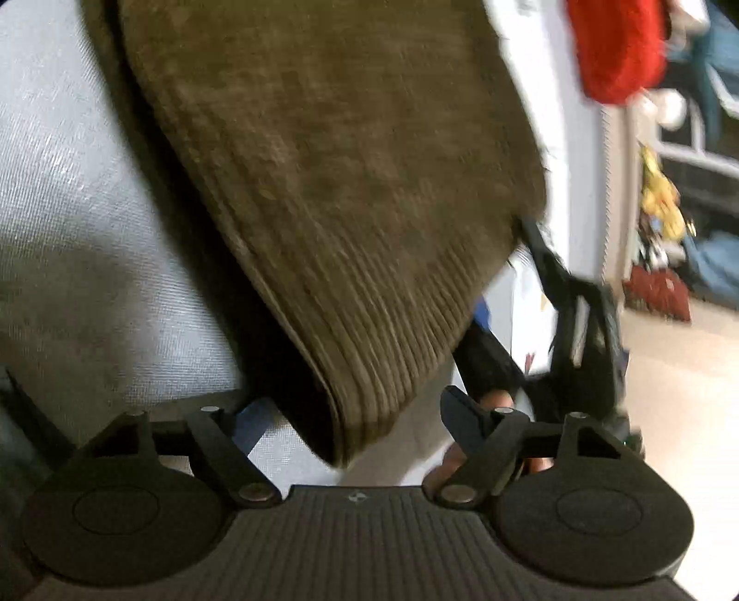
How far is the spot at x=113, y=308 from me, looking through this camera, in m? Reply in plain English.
Seen from the camera, the spot at x=113, y=308 lies at a depth of 0.09 meters.
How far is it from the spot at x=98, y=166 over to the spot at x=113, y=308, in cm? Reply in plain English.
The segment joining the spot at x=98, y=166 and the spot at x=113, y=308 has a length of 5 centimeters.
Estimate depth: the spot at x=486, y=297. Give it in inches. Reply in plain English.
The spot at x=486, y=297 sits 12 inches from the camera.
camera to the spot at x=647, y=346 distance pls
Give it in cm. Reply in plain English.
In this image, the depth of the spot at x=647, y=346 is roughly 120 centimeters.
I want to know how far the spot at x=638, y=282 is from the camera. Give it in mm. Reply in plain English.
Relative to the camera, the spot at x=638, y=282 sits at a depth of 1151 millimeters.
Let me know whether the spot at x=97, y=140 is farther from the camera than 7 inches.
no
